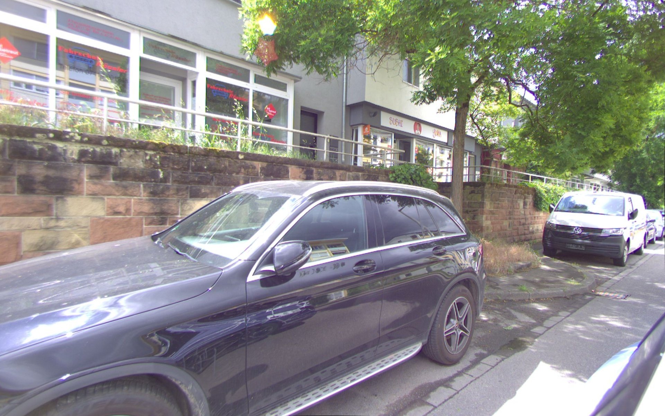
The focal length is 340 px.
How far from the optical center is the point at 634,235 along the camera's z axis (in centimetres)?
914

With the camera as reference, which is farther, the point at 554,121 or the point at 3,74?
the point at 554,121

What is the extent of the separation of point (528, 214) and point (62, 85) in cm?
1242

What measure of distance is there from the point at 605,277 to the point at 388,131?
27.1 ft

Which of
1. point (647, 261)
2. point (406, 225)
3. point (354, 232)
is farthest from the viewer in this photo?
point (647, 261)

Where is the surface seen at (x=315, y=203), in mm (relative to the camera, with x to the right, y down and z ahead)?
(-89, -5, 2354)

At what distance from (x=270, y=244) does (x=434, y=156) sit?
13010 millimetres

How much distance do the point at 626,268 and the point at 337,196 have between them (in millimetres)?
9549

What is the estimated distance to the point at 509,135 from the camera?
1113 centimetres

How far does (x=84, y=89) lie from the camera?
364 cm

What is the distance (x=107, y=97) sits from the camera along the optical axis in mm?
3727

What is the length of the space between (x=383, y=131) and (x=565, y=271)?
8.16 metres

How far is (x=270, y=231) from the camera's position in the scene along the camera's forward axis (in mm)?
3676

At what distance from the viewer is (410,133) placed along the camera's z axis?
1369 centimetres

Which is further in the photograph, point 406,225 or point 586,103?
point 586,103

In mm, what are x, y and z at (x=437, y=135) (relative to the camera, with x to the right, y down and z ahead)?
(4763, -2898, 15012)

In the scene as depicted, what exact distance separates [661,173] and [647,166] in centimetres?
140

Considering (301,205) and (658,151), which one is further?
(658,151)

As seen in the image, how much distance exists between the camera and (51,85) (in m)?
3.41

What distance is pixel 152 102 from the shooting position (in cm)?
404

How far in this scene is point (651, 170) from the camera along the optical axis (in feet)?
90.5

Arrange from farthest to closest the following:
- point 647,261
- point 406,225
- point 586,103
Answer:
point 647,261 → point 586,103 → point 406,225

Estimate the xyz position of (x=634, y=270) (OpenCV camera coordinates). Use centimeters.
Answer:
(732, 152, 821)
